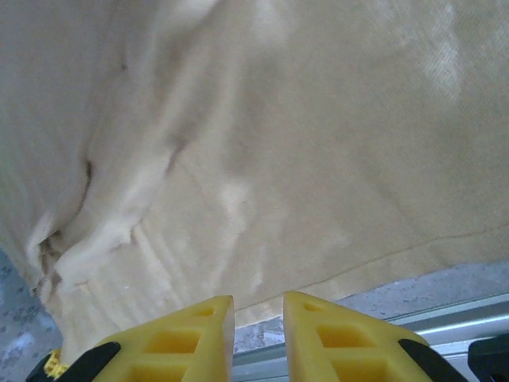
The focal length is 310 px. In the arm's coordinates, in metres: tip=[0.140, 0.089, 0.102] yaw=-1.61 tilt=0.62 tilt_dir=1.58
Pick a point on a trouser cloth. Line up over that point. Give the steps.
Trouser cloth: pixel (278, 143)
Where the gripper would land: (360, 191)
Offset right in the image ≈ -0.049 m
Offset up in the image ≈ 0.018 m
Image right, in the arm's axes = (cos(yaw), sin(yaw)) = (cos(-1.61), sin(-1.61)) = (-0.039, -0.999)
Image up, in the arm's axes = (-sin(yaw), cos(yaw)) = (0.999, -0.039)
Move = offset right × image right + offset up × image up = -0.049 × (-0.039, -0.999) + 0.018 × (0.999, -0.039) = (0.020, 0.048) m
Goal = tip + move = (0.140, 0.089) + (0.020, 0.048) = (0.160, 0.137) m
Distance to move = √(0.020² + 0.048²) = 0.052 m
Lined up already (within 0.02 m)? 0.052 ≥ 0.02, so no
